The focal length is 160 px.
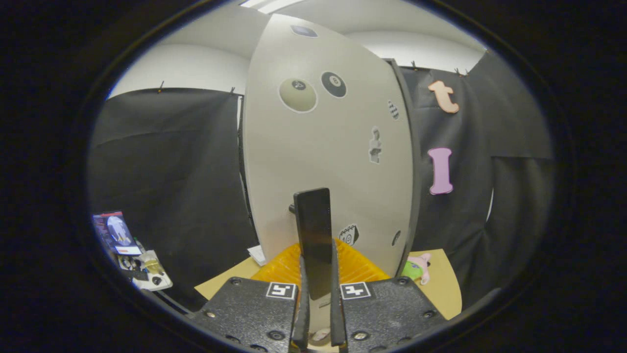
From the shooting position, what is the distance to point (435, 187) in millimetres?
719

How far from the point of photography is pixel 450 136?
2.027 feet

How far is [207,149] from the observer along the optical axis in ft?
2.998

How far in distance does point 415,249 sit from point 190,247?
1.519 metres

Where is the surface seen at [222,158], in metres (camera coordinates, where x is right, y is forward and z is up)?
(-0.701, 1.017, 0.203)

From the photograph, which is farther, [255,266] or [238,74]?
[238,74]

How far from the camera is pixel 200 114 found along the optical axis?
81.6 centimetres

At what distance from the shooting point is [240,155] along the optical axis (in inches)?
44.56

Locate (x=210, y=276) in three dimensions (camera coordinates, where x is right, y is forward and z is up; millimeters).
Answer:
(-848, 828, -849)

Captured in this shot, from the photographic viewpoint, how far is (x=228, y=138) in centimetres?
105.0

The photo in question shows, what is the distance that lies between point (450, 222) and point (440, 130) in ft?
2.040

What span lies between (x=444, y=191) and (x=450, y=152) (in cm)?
25.1

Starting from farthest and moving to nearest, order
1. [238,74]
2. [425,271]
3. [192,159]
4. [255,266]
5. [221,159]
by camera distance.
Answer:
[238,74] → [221,159] → [192,159] → [255,266] → [425,271]

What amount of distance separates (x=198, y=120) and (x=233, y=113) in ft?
1.095

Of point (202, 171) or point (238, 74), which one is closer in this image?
point (202, 171)

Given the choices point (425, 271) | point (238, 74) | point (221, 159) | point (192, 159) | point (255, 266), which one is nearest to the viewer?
point (425, 271)

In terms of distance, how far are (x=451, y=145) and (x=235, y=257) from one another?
1710mm

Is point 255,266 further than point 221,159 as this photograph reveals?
No

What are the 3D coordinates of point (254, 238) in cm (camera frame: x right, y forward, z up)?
(-52.2, 117.8, -52.6)

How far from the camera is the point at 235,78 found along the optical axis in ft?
4.398

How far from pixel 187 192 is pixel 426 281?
4.729 ft

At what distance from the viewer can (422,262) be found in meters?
0.577

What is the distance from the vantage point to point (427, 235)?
2.537 ft
